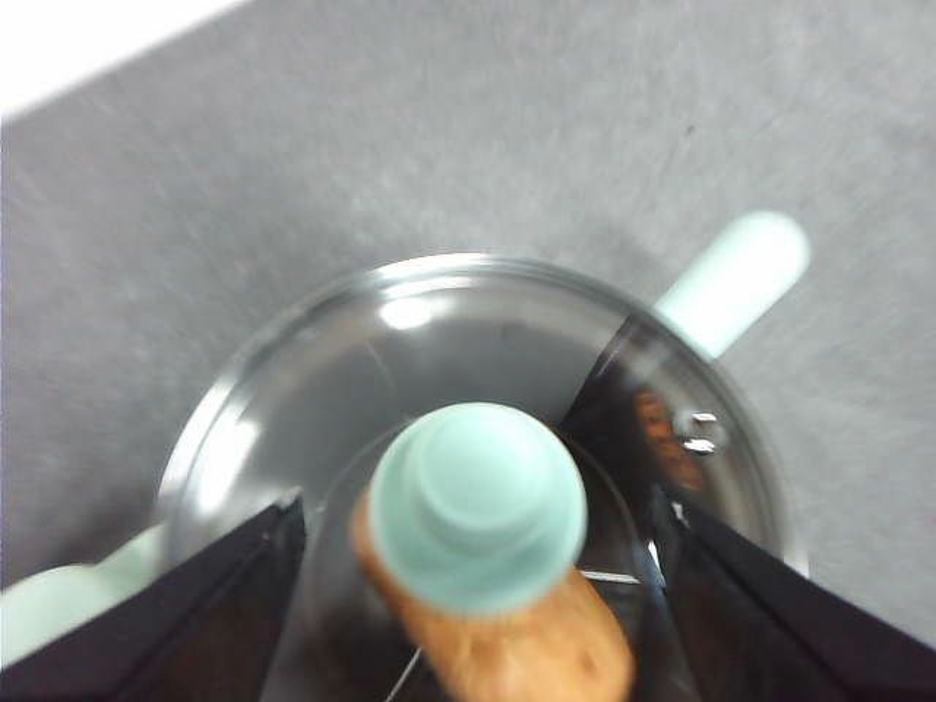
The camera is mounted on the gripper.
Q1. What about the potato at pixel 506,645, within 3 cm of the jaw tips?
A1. no

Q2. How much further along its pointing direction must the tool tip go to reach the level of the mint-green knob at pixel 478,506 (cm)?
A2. 0.5

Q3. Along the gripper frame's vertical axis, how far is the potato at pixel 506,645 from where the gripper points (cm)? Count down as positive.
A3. 5.5

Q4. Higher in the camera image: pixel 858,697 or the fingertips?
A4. the fingertips

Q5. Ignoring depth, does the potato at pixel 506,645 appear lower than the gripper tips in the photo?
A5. yes

